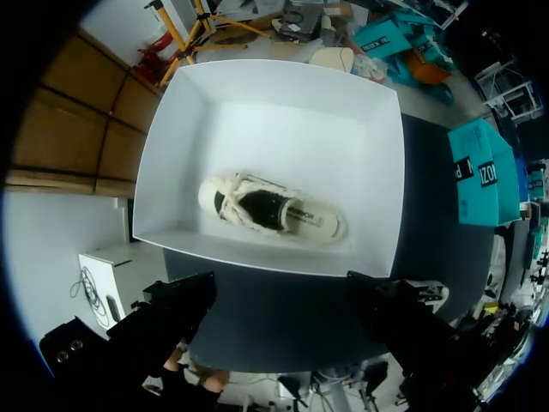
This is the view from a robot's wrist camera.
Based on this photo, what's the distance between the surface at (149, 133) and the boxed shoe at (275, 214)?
That's roughly 23.5 cm.
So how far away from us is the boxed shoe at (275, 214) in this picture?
Somewhere near 26.2 cm.
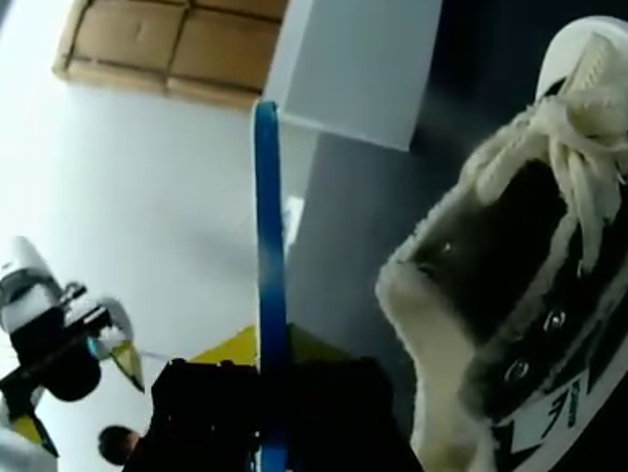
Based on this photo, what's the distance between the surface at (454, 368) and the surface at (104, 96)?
That's roughly 169.7 cm.
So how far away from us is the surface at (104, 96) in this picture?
Somewhere near 128.6 cm.
